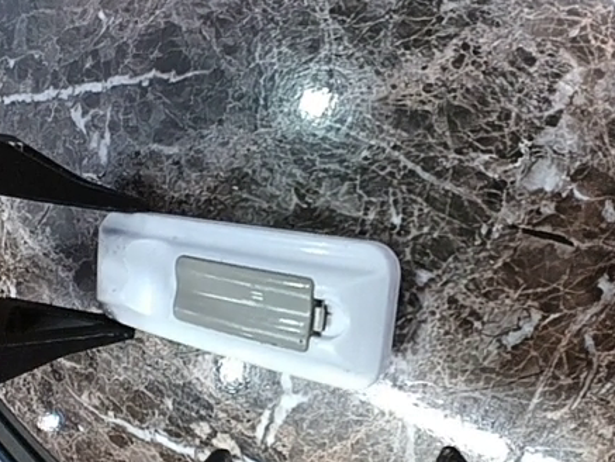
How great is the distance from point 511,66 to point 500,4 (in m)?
0.02

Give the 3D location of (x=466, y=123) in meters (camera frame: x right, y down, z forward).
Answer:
(0.052, -0.035, 0.149)

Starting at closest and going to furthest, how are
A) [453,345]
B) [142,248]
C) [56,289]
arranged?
[453,345] < [142,248] < [56,289]

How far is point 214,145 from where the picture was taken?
0.626 ft

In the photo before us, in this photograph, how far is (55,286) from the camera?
24.0 centimetres

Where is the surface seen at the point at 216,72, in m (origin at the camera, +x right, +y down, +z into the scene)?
(-0.038, -0.065, 0.190)

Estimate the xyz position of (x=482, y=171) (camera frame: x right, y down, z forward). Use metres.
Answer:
(0.056, -0.019, 0.147)

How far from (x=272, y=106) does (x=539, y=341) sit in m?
0.13

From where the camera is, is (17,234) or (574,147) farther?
(17,234)

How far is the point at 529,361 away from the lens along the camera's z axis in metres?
0.14

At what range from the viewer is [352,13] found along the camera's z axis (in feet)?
0.54

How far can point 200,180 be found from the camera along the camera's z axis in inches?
7.64

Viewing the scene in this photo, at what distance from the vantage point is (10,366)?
0.530 feet

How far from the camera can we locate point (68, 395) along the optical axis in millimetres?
240

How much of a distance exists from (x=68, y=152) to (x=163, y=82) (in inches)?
2.92

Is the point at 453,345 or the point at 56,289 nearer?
the point at 453,345

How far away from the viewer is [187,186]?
0.20m

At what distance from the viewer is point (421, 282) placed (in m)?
0.16

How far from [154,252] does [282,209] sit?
0.171ft

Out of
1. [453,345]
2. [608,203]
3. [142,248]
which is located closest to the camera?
[608,203]

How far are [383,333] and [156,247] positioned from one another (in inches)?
3.58

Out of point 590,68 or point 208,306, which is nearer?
point 590,68

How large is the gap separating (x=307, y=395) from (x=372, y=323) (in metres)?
0.05
